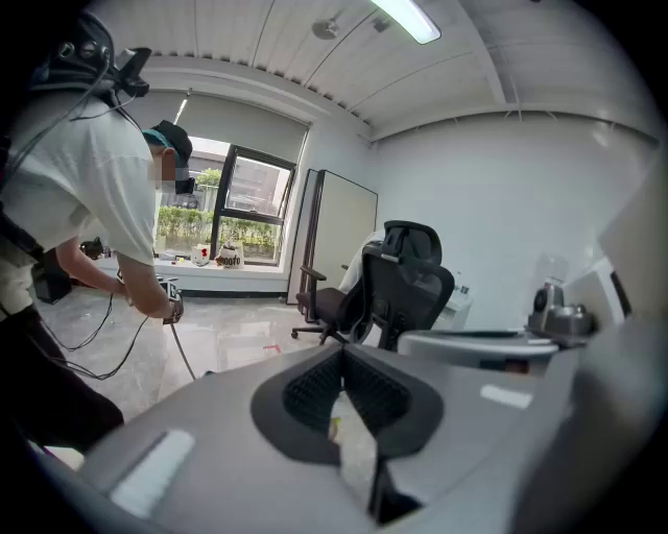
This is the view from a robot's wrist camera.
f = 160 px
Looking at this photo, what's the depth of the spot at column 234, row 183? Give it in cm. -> 152.7
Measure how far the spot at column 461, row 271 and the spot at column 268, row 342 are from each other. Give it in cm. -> 177.8
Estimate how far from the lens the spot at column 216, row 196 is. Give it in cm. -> 145.6
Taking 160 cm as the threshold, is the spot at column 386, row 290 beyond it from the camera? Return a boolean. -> false
